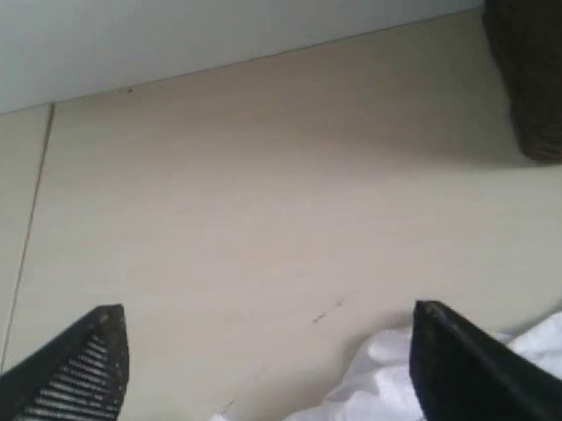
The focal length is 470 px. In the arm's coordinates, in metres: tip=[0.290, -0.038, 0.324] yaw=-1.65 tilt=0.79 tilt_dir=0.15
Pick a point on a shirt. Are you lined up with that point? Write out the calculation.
Shirt: at (372, 420)
Going straight down, the gripper lands at: (348, 392)
Error right in the picture ≈ 0.019 m
Error up in the picture ≈ -0.022 m
Picture right, in the arm's axes = (cos(yaw), sin(yaw)) = (cos(-1.65), sin(-1.65)) = (-0.079, -0.997)
Picture up, in the arm's axes = (-sin(yaw), cos(yaw)) = (0.997, -0.079)
Move = error right · picture right + error up · picture up = 0.019 · (-0.079, -0.997) + (-0.022) · (0.997, -0.079) = (-0.023, -0.017) m
New position = tip + move = (0.290, -0.038) + (-0.023, -0.017) = (0.267, -0.055) m
Length of the move = √((-0.023)² + (-0.017)²) = 0.029 m
Lined up (within 0.02 m)? 0.029 ≥ 0.02, so no
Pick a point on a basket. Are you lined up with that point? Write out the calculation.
Basket: at (536, 78)
Going straight down, the gripper lands at: (348, 392)
Error right in the picture ≈ 0.190 m
Error up in the picture ≈ 0.269 m
Picture right, in the arm's axes = (cos(yaw), sin(yaw)) = (cos(-1.65), sin(-1.65)) = (-0.079, -0.997)
Picture up, in the arm's axes = (-sin(yaw), cos(yaw)) = (0.997, -0.079)
Move = error right · picture right + error up · picture up = 0.190 · (-0.079, -0.997) + 0.269 · (0.997, -0.079) = (0.253, -0.211) m
New position = tip + move = (0.290, -0.038) + (0.253, -0.211) = (0.543, -0.249) m
Length of the move = √(0.253² + (-0.211)²) = 0.329 m
Lined up (within 0.02 m)? 0.329 ≥ 0.02, so no
